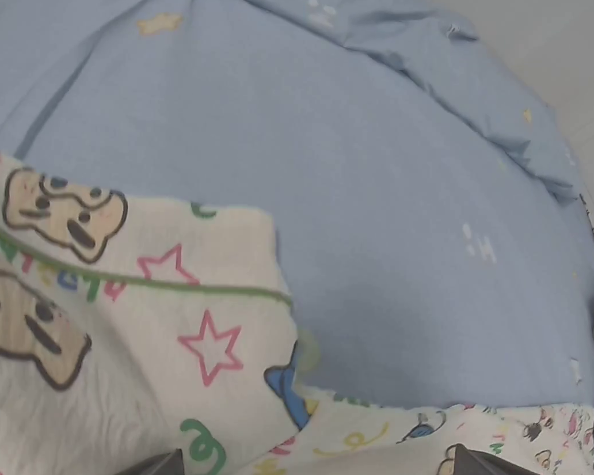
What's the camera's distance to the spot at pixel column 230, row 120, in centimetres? Along the camera's viewing axis, the spot at pixel column 230, row 120 is 16.9 centimetres out.
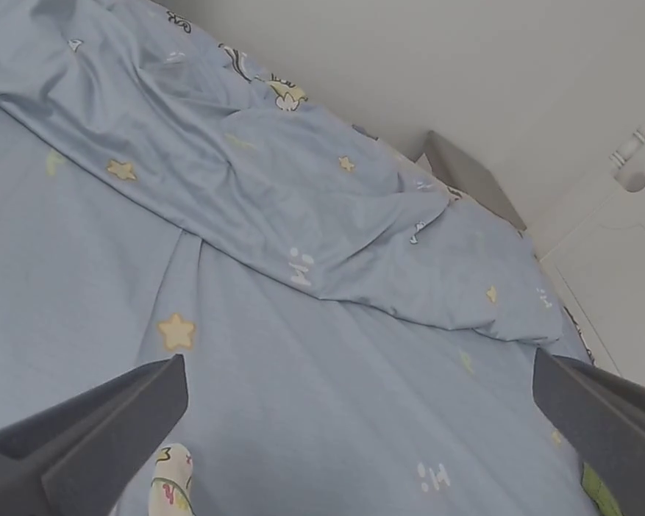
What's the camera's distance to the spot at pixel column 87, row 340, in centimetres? Along the camera's viewing axis, the spot at pixel column 87, row 340 is 28.2 centimetres out.
